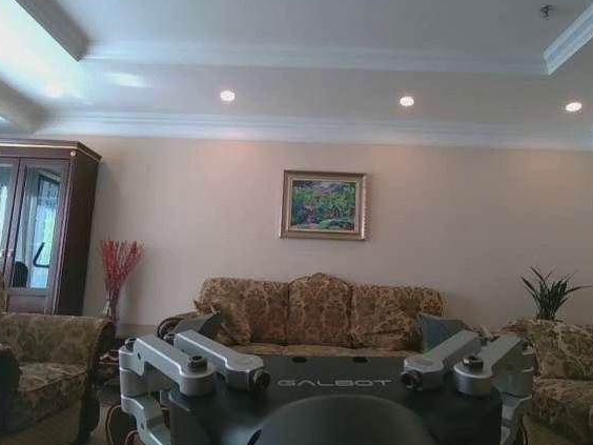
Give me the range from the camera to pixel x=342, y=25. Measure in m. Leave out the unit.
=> 2.743
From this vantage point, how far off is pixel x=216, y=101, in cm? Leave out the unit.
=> 372.7
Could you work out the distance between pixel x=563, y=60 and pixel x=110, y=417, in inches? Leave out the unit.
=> 134.4
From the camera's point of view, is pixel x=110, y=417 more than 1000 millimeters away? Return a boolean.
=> True
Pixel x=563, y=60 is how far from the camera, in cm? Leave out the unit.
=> 281.8
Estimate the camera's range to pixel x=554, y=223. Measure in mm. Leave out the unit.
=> 3816
